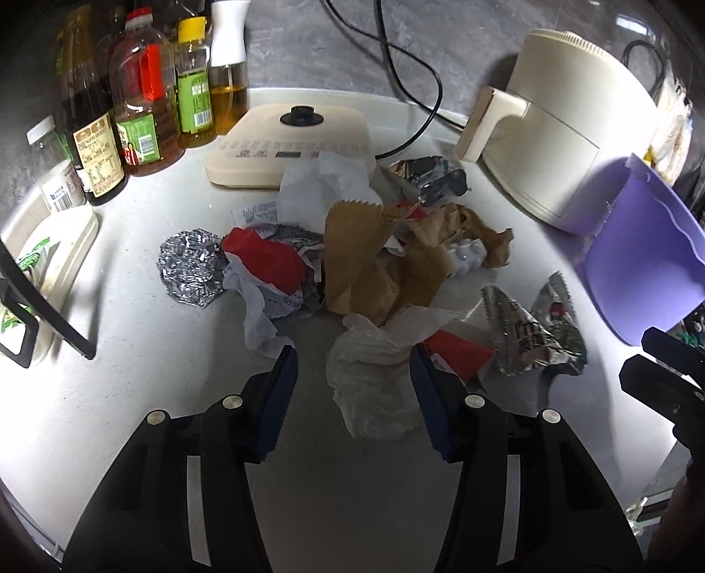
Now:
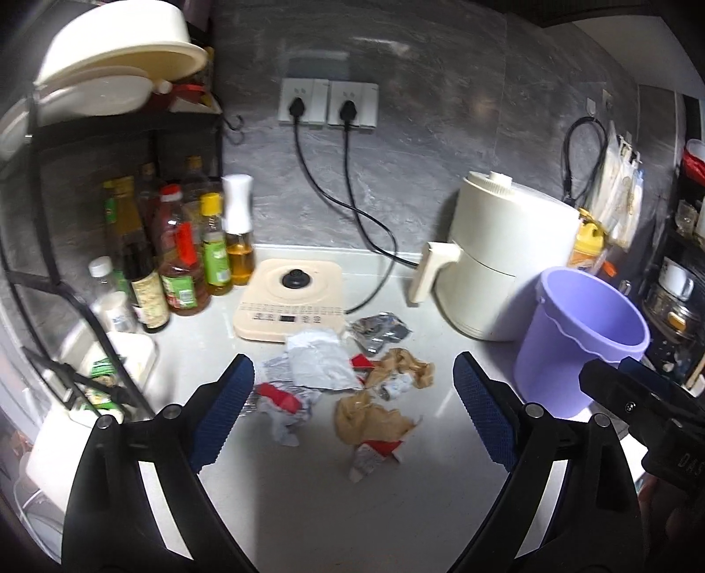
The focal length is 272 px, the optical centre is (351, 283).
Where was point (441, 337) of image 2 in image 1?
[499, 208]
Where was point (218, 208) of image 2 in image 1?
[201, 32]
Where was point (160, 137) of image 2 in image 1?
out of view
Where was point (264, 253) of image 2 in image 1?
[260, 97]
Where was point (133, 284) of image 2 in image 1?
[75, 137]
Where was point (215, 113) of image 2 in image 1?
out of view
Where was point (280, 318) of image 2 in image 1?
[277, 154]
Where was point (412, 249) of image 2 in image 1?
[452, 107]
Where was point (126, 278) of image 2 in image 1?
[68, 134]
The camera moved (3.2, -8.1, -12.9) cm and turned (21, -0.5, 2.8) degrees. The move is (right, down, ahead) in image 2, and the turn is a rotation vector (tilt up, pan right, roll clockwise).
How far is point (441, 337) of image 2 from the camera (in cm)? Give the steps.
Match in image 1: (499, 208)
Lens distortion: too large to triangulate
Depth ≈ 42.9 cm
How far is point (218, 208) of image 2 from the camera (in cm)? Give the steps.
Match in image 1: (201, 32)
Lens distortion: too large to triangulate
Depth ≈ 40.4 cm
